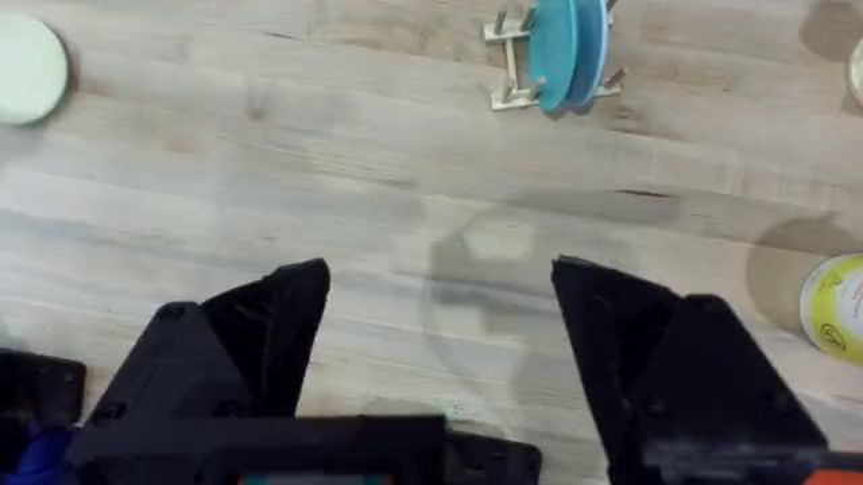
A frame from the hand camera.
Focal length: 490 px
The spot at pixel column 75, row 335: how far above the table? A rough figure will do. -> 0 centimetres.
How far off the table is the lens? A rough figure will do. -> 51 centimetres.
